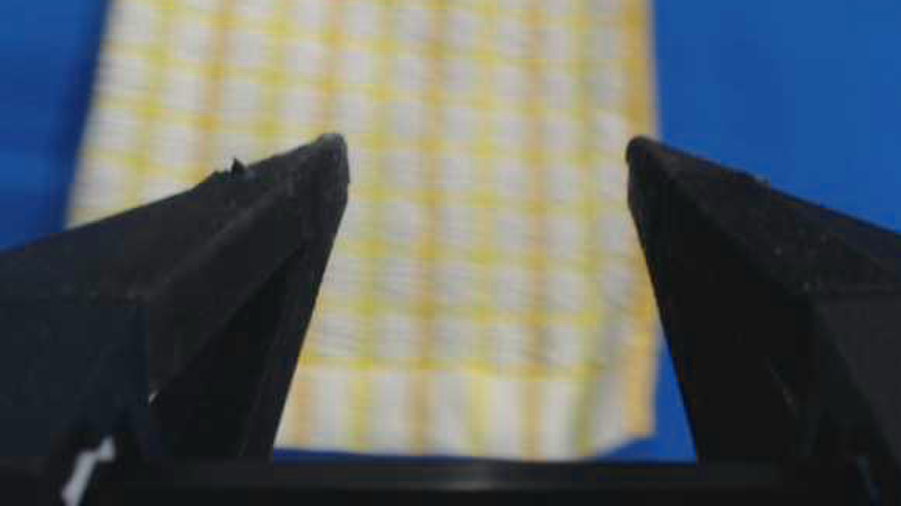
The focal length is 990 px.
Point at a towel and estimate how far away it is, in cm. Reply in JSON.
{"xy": [387, 70], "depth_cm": 24.8}
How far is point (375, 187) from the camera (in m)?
0.237
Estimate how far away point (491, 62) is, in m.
0.256
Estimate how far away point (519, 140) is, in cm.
25.0
